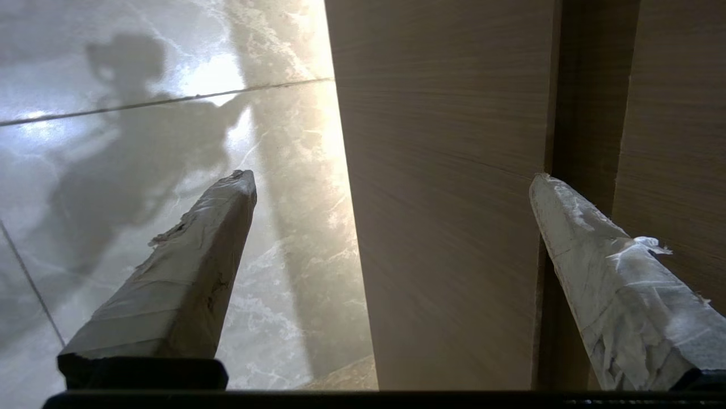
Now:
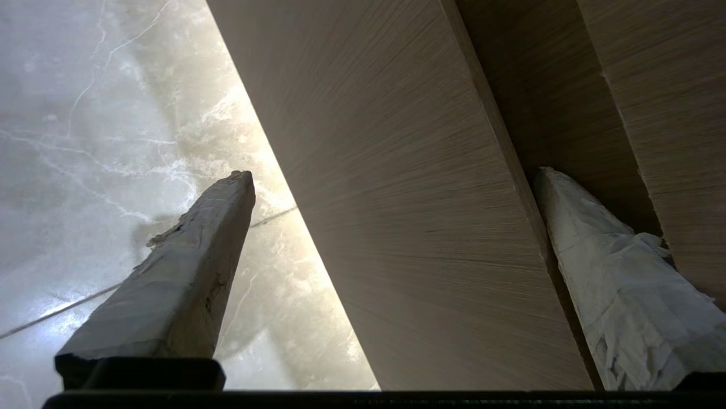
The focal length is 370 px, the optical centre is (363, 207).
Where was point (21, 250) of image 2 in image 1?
[55, 41]
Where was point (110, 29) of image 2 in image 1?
out of view
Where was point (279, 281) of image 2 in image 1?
[287, 143]
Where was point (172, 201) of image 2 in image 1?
[205, 40]
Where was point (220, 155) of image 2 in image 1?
[259, 6]
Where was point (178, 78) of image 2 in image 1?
out of view
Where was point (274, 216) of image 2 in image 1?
[296, 83]
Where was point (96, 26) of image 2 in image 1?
out of view
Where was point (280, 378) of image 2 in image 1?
[268, 224]
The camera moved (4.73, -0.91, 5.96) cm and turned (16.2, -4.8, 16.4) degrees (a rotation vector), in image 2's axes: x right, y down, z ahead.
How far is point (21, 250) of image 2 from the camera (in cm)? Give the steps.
In image 1: (55, 41)
Lens distortion: small
With the camera's turn undone = (55, 41) rotated by (-16.2, 4.8, -16.4) degrees = (101, 237)
Shift in x = 101 - 21 = 80 px
Pixels from centre = 101 - 363 = -262 px
Depth = (focal length * move right - pixels from centre * move ahead) / shift = (370 * 4.73 - (-262) * 5.96) / 80 = (1750.1 - (-1561.52)) / 80 = 3311.62 / 80 = 41.4 cm
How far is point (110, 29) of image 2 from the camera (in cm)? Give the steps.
In image 1: out of view, so can't triangulate
Estimated depth: about 47.0 cm
